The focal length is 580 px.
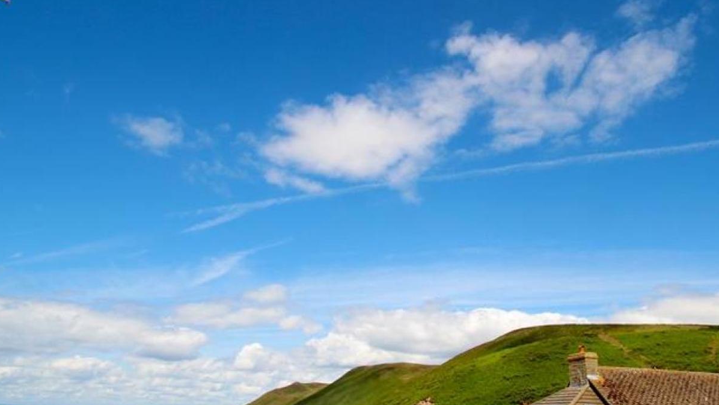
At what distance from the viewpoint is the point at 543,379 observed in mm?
69250

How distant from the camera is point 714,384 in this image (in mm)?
40203

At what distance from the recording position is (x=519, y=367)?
76.5 m

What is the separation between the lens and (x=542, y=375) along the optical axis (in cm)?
7096

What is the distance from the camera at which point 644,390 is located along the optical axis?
1497 inches

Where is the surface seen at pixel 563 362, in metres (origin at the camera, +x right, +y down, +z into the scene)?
(27.73, 21.79, 74.34)

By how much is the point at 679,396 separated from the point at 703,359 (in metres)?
42.2

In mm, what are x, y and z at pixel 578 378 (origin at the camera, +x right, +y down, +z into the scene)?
(15768, 12712, 39244)

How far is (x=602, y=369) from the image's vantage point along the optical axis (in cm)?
4069

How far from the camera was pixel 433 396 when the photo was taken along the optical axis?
2960 inches

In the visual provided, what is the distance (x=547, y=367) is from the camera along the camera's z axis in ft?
242

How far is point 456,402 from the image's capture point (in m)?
69.1

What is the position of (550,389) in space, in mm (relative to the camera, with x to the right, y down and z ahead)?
(22946, 22501, 65821)
